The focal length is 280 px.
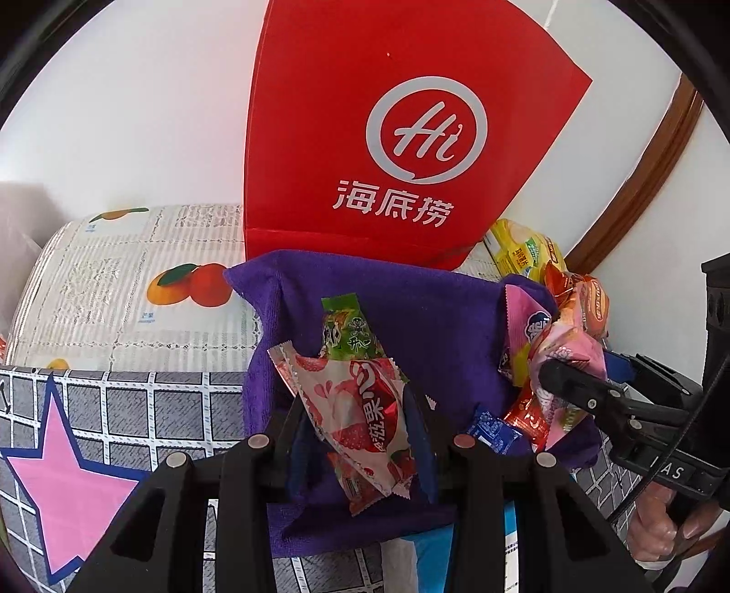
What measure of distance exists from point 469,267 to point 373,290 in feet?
0.57

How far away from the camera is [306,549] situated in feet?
0.36

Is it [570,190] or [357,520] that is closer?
[357,520]

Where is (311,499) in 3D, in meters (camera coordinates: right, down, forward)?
(-0.030, 0.113, 0.145)

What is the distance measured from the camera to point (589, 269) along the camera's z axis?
1.684 ft

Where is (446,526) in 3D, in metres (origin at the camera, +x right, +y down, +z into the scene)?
(0.051, 0.123, 0.125)

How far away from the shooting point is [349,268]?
23.2 centimetres

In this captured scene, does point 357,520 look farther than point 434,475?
Yes

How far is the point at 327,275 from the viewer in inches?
8.96

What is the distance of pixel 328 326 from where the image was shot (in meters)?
0.18

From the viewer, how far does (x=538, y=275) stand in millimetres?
331

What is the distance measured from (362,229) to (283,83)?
0.13 meters

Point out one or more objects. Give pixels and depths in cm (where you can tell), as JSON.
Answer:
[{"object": "fruit-print covering", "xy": [136, 283], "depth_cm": 19.3}, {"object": "purple cloth", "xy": [424, 314], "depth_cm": 25.9}, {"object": "pink star", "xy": [68, 478]}, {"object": "red paper bag", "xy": [388, 136], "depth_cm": 14.9}, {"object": "green packet", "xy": [348, 332], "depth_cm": 16.8}]

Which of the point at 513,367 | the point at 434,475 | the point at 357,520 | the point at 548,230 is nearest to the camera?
the point at 434,475

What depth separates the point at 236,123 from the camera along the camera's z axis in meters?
0.21

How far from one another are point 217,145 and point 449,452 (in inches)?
12.31

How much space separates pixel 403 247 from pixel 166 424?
0.24m

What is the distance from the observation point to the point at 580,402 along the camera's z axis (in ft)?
0.36
